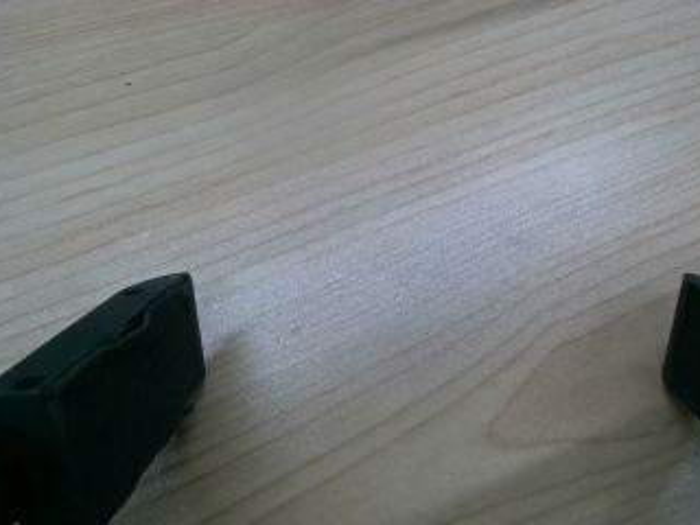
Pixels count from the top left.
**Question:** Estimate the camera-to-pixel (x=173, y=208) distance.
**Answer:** It's 5 in away.

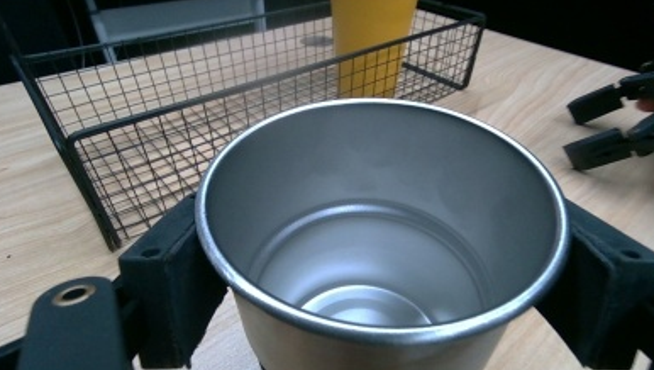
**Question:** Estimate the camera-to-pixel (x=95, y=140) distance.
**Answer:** It's 13 in away.

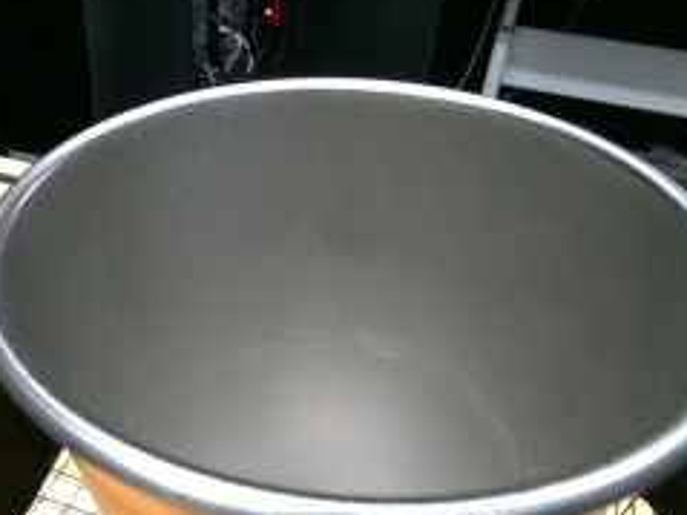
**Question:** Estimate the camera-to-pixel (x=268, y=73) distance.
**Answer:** It's 74 in away.

